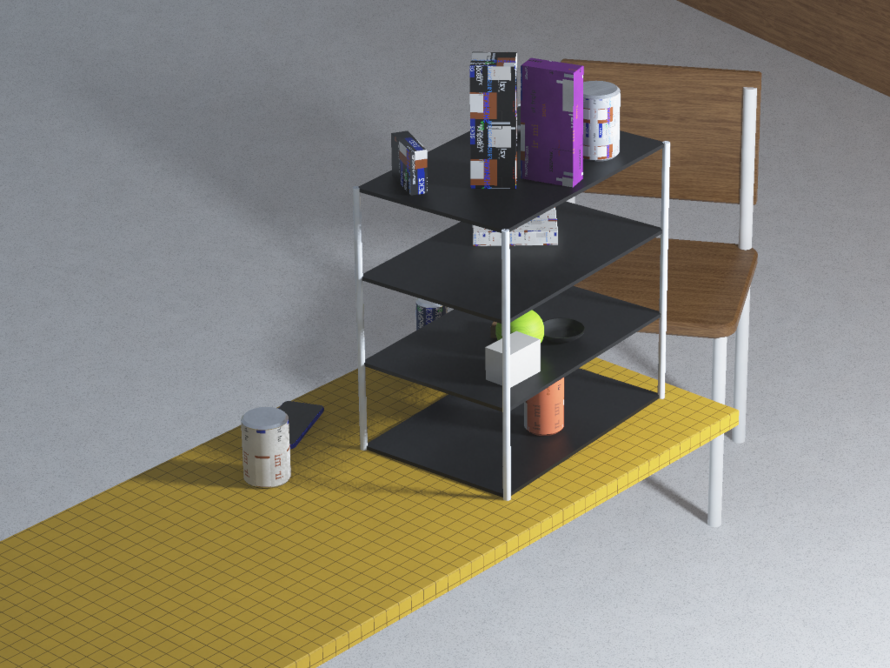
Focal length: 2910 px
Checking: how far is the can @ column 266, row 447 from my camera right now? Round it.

about 15 ft

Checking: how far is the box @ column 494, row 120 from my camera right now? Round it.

about 14 ft

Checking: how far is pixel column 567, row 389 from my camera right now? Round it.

about 16 ft

